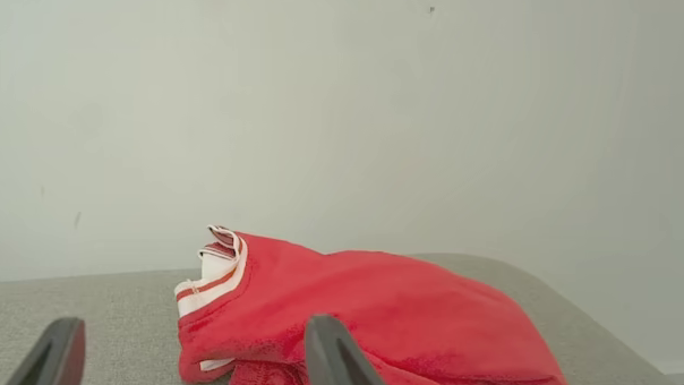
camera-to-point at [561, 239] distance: 73 cm
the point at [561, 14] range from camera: 64 cm
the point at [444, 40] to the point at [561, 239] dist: 29 cm
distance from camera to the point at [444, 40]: 61 cm
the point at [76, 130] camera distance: 54 cm
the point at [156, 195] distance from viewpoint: 58 cm
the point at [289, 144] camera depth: 60 cm
